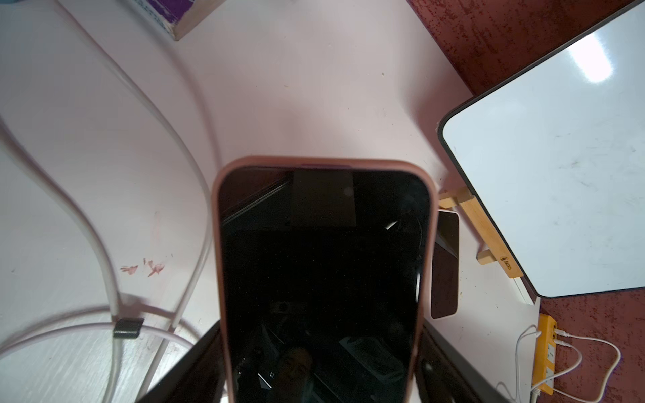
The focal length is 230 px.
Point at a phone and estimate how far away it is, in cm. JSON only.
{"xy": [323, 228], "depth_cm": 7.8}
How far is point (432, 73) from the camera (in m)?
0.361
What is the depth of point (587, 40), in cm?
19.1
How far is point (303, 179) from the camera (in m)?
0.074
